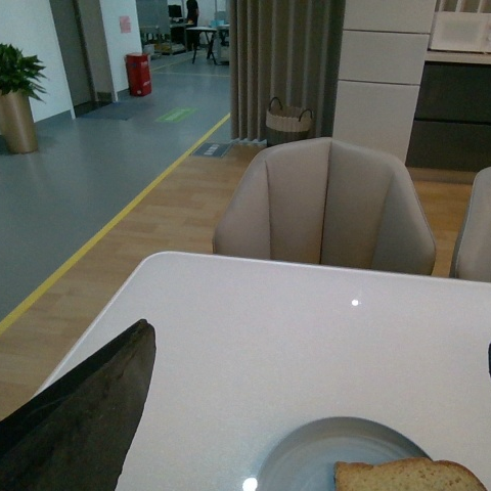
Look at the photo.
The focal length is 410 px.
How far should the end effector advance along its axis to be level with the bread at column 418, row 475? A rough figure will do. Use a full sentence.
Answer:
In the pointing direction, the distance still to close between the jaws and the bread at column 418, row 475 is 6 in.
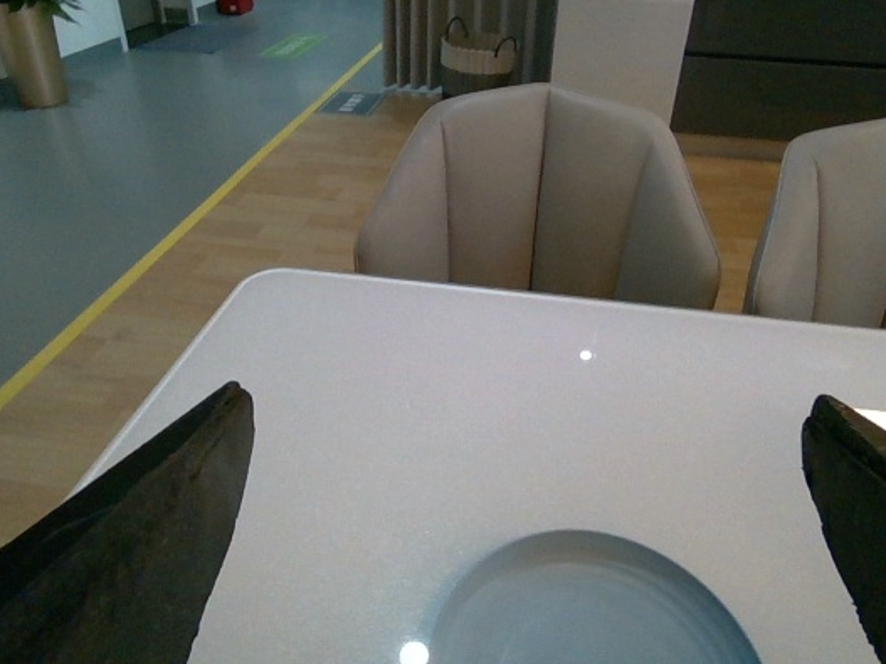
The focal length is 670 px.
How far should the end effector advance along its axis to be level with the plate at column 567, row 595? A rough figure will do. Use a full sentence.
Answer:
In the pointing direction, the distance still to close between the jaws and the plate at column 567, row 595 is 8 in.
